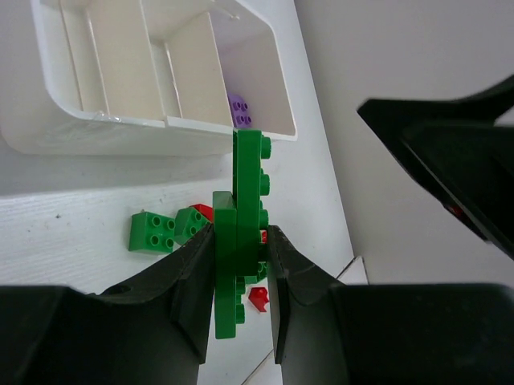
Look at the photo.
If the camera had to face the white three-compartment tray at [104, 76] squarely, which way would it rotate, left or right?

Left.

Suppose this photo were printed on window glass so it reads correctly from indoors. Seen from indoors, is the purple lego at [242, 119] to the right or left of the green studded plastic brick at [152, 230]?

Right.

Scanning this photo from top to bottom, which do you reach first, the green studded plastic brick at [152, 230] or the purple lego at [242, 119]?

The purple lego.

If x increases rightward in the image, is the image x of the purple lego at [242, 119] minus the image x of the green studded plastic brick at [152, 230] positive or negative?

Positive.

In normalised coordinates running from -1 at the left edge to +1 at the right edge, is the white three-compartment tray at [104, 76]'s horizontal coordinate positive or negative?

Negative.

